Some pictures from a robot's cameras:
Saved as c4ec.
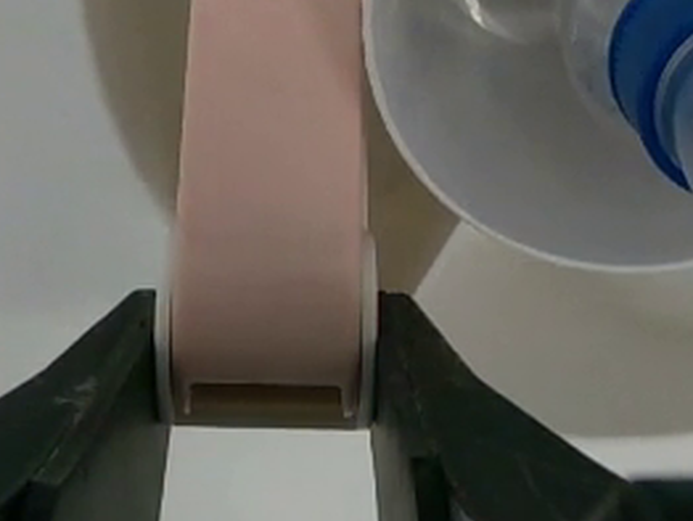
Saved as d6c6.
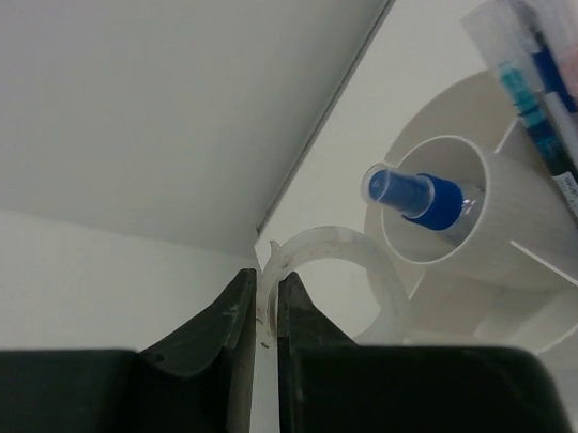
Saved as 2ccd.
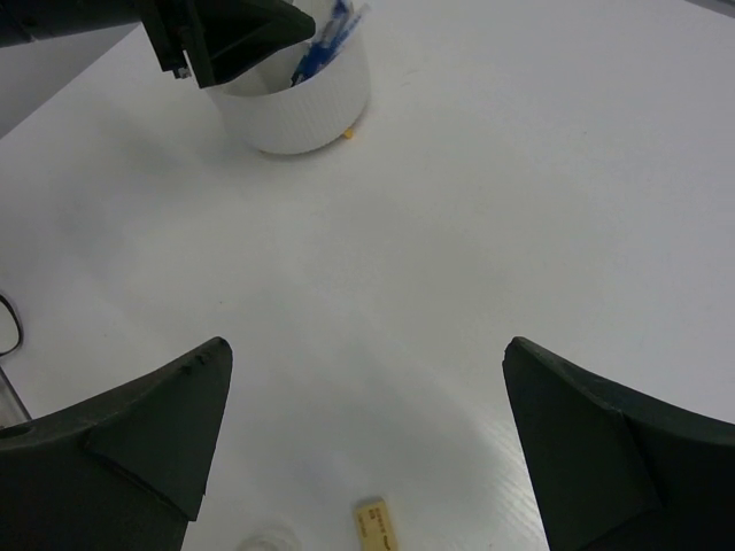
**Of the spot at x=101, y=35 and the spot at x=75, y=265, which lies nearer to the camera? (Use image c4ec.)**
The spot at x=101, y=35.

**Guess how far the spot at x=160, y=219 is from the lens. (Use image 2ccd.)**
Around 44.3 centimeters.

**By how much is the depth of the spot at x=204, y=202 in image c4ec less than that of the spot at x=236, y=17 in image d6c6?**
35.9 centimeters.

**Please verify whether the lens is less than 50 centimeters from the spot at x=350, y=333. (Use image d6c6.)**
Yes.

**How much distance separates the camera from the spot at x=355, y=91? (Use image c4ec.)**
Around 13.9 centimeters.

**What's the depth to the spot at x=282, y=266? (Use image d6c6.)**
Around 14.3 centimeters.

